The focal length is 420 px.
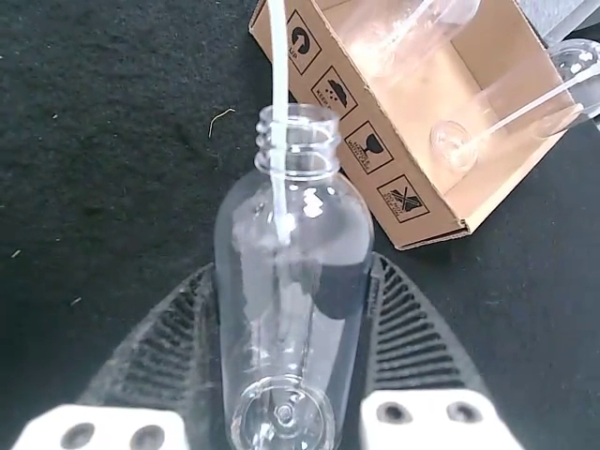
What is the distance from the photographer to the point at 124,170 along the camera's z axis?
0.618ft

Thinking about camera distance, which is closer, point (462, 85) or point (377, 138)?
point (377, 138)

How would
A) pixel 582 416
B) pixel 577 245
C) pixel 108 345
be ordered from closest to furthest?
pixel 108 345
pixel 582 416
pixel 577 245

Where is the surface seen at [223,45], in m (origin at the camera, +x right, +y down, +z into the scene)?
(-0.038, -0.093, 0.227)

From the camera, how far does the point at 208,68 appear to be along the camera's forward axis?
0.719 feet

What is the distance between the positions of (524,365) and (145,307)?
0.737 feet

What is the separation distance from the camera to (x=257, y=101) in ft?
0.743

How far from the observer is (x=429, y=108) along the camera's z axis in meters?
0.282

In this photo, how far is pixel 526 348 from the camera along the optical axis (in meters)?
0.265

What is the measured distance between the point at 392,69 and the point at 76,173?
7.71 inches

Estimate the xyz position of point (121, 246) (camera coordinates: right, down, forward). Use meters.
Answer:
(-0.073, 0.011, 0.180)

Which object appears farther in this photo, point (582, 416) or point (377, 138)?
point (582, 416)

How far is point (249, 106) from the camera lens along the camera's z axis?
0.734ft

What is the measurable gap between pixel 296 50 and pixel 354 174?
70 mm

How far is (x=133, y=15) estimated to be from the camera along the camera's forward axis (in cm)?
20.9

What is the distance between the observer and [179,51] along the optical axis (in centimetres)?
21.5

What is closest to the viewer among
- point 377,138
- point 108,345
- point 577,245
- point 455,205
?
point 108,345

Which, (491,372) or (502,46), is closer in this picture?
(491,372)

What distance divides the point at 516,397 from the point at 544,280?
8.3cm

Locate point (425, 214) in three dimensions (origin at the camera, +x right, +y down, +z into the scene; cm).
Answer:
(6.4, -0.3, 20.9)

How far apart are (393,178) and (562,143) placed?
0.704 feet

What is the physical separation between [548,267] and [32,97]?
319 millimetres

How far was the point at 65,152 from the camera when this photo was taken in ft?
0.591
